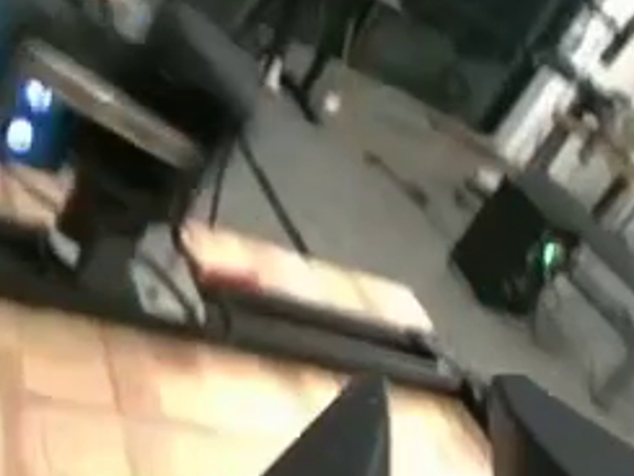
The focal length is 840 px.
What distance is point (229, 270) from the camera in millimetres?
712

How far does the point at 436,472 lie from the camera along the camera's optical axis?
2.073 feet

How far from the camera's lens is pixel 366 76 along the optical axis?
18.131 feet

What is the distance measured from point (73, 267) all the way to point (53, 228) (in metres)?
0.03

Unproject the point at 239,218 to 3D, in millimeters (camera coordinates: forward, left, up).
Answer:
(3088, 273, 67)

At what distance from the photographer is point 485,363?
3.13 meters

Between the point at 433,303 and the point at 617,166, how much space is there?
1.02 meters

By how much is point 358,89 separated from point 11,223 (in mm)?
5119

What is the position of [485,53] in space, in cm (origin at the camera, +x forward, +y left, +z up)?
(551.8, -111.4, 121.1)

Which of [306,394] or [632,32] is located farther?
[632,32]

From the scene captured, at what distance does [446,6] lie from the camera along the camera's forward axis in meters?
5.36

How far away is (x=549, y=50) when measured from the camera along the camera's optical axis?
204.35 inches

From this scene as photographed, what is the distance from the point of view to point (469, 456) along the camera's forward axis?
0.68 m

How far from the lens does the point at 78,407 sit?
1.599 ft

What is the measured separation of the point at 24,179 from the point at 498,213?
330.7 cm

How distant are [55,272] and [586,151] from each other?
11.795ft

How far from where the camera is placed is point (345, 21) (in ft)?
16.14

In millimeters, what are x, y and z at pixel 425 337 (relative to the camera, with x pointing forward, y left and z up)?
(785, -103, -94)

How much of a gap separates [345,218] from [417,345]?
2900mm
